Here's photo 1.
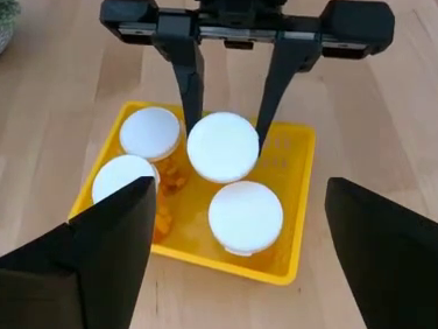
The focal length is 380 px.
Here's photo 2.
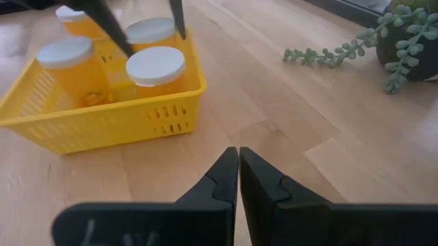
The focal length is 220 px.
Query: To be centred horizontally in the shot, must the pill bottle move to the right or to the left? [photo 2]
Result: right
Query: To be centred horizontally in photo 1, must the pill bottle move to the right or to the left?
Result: right
